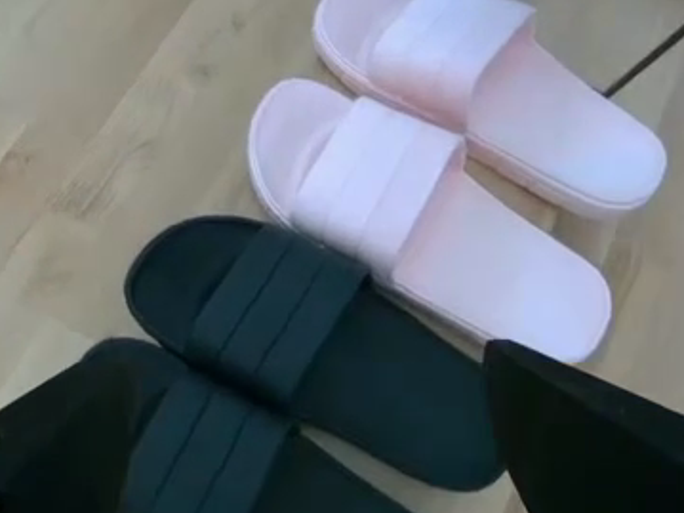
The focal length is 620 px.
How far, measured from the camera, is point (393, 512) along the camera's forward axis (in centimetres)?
35.1

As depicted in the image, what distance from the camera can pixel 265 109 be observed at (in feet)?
1.321

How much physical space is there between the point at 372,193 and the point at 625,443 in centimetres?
29.9

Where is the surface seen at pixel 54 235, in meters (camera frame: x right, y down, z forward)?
(-0.202, -0.015, 0.409)

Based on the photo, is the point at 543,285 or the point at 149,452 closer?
the point at 149,452

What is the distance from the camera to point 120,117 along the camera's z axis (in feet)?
1.450

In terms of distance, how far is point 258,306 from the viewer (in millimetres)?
346

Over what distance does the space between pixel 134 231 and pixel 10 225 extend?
0.087 meters

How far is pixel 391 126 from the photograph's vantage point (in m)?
0.386

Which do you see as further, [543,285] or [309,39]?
[309,39]

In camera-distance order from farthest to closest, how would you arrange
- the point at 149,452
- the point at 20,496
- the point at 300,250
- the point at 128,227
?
the point at 128,227 > the point at 300,250 > the point at 149,452 > the point at 20,496

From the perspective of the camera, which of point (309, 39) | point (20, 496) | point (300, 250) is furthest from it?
point (309, 39)

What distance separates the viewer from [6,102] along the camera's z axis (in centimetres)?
42.7

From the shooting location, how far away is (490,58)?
1.385ft

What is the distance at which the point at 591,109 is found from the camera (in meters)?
0.454

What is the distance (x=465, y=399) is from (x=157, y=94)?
30.6 centimetres

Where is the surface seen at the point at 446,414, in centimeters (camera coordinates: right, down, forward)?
(5.9, 9.2, 37.1)

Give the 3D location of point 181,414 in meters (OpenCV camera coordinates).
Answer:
(-0.088, 0.087, 0.330)

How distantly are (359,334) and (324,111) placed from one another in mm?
147

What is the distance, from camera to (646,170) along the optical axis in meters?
0.455

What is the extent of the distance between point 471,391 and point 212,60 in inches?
12.04

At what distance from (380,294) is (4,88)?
12.39 inches

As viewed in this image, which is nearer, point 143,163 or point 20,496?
point 20,496
